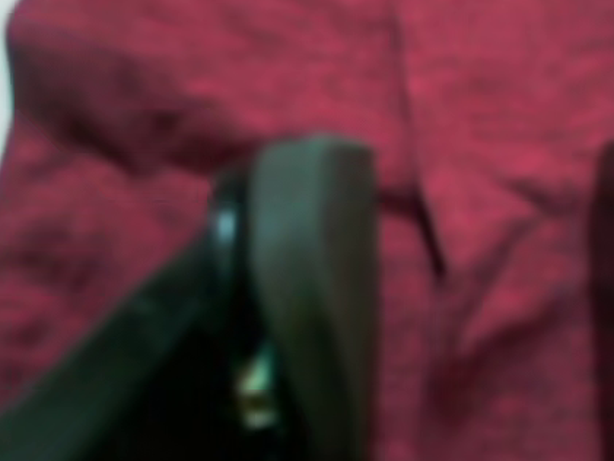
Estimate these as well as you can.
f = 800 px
* **the spot at (543, 416) camera distance:** 0.102m.
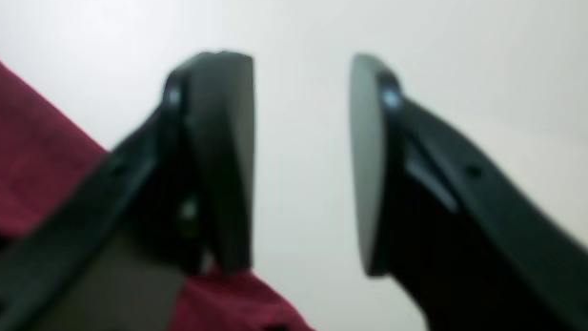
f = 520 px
* **the spot at (518, 240) camera distance:** 0.066m.
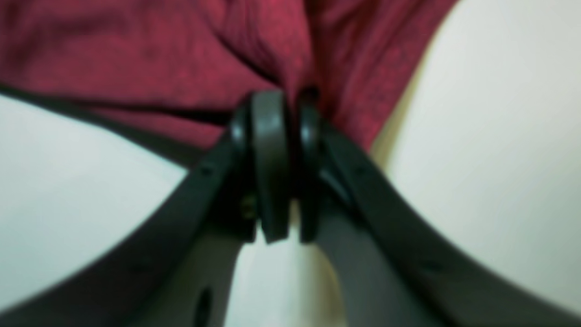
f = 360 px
* **the spot at (464, 99) camera distance:** 0.165m.
